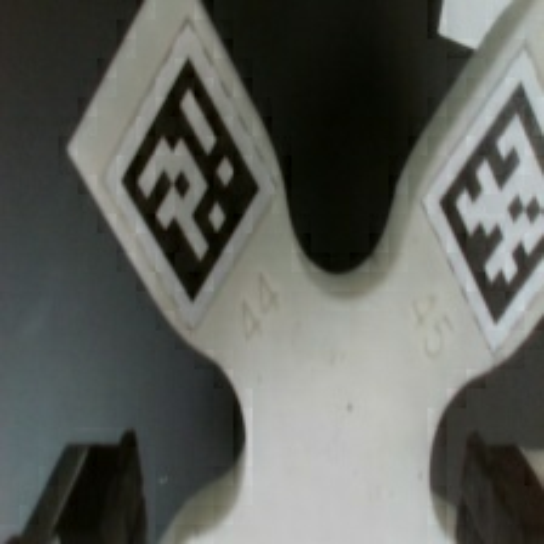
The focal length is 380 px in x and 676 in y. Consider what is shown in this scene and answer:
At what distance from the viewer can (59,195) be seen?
0.118m

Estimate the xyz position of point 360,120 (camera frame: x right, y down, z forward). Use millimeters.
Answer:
(25, -25, 114)

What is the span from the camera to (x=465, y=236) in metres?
0.080

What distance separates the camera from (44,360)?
0.410 feet

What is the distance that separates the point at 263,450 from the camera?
0.282ft

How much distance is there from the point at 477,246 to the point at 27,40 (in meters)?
0.124

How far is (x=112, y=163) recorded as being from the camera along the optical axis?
0.078m

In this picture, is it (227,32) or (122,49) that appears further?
(227,32)

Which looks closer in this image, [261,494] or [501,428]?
[261,494]

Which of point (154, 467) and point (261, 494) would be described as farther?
point (154, 467)

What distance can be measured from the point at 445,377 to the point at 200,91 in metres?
0.062

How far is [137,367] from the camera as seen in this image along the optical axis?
0.409ft

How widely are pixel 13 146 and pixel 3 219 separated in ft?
0.044

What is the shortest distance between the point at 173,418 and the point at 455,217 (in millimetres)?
92

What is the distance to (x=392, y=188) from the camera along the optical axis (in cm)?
11.6

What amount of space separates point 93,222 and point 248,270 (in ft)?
0.209

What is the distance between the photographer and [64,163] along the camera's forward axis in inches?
4.60

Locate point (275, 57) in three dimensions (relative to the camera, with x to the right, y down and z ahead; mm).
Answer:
(0, -35, 112)

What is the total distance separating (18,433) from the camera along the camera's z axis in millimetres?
128

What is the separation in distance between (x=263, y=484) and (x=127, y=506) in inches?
1.13

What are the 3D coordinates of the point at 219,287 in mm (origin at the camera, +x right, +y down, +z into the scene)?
(-12, 2, 81)
